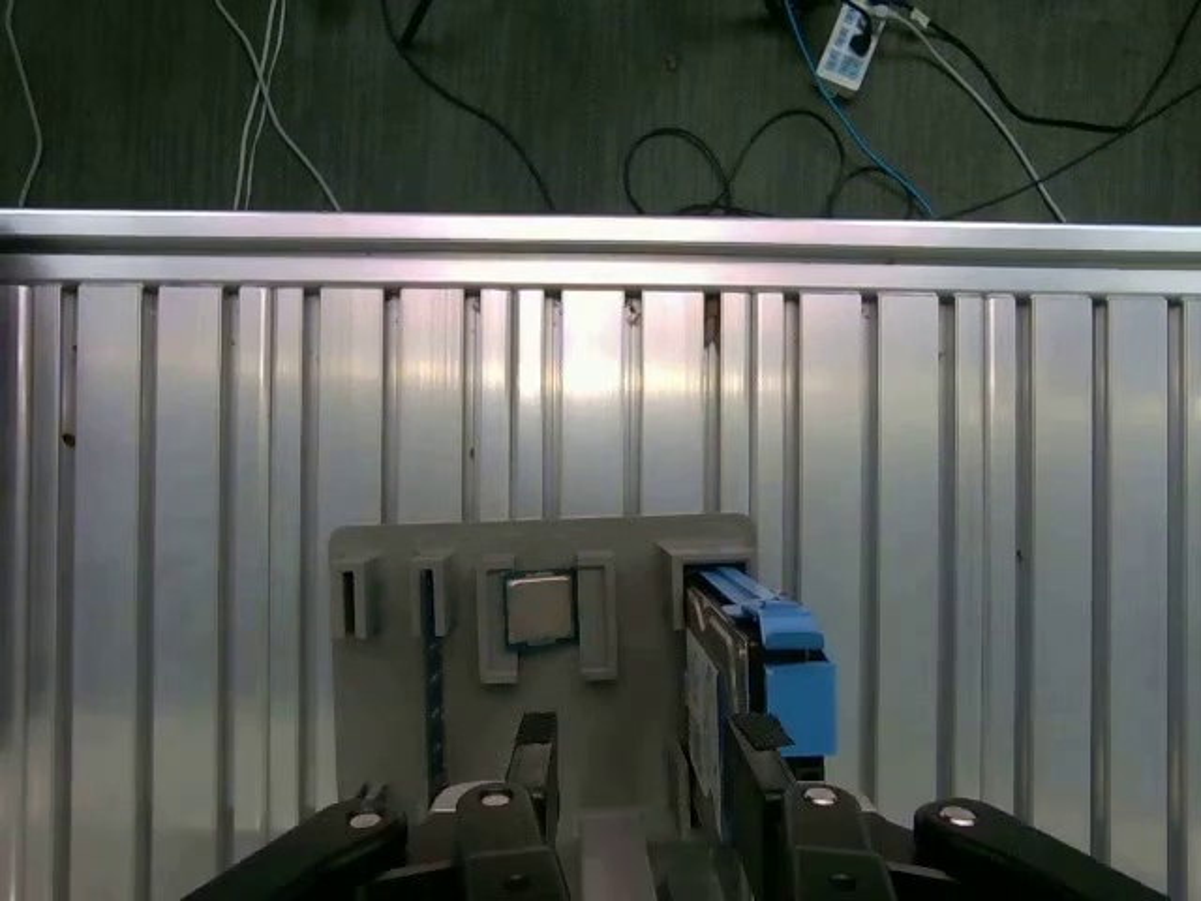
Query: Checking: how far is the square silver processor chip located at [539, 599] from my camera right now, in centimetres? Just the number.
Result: 35
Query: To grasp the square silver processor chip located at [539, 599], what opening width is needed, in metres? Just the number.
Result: 0.03
